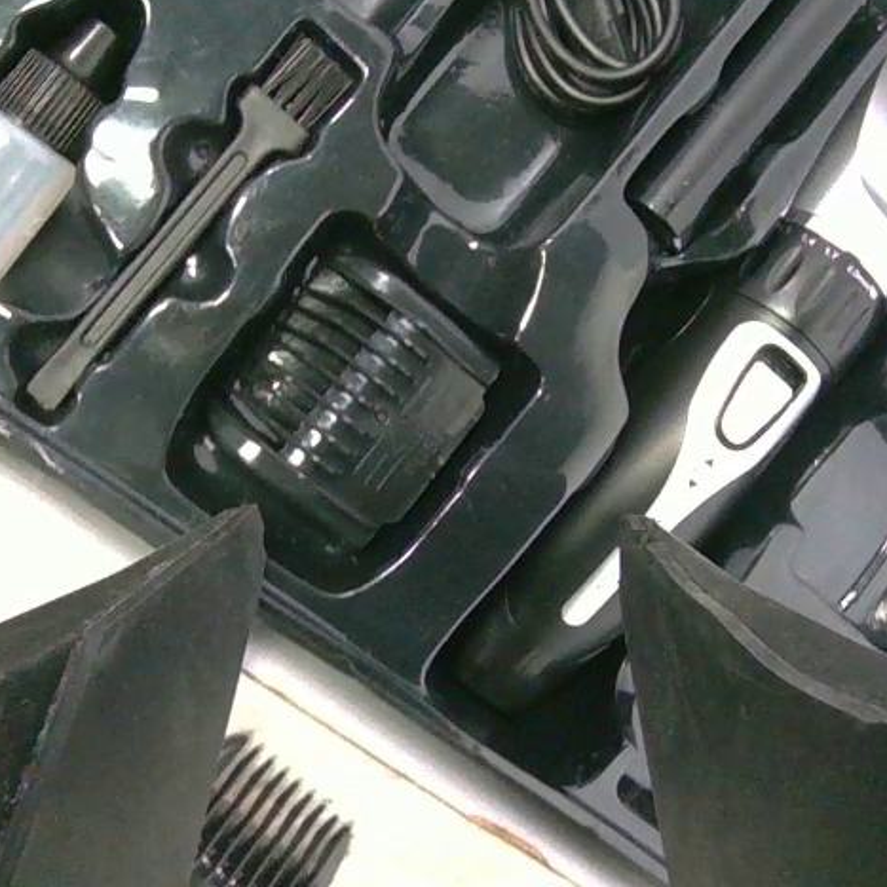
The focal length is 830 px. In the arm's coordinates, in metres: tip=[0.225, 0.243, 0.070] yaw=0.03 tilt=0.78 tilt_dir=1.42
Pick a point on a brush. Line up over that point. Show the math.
Brush: pixel (285, 107)
Spot straight below the gripper: (423, 514)
Gap right in the image ≈ -0.025 m
Gap up in the image ≈ 0.077 m
Image right, in the arm's axes = (cos(yaw), sin(yaw)) = (cos(0.03), sin(0.03)) = (1.000, 0.030)
Image up, in the arm's axes = (-sin(yaw), cos(yaw)) = (-0.030, 1.000)
Move = gap right × image right + gap up × image up = -0.025 × (1.000, 0.030) + 0.077 × (-0.030, 1.000) = (-0.027, 0.076) m
New position = tip + move = (0.225, 0.243) + (-0.027, 0.076) = (0.198, 0.319) m
Distance to move = √((-0.027)² + 0.076²) = 0.081 m
Lined up already (within 0.02 m)? 0.081 ≥ 0.02, so no
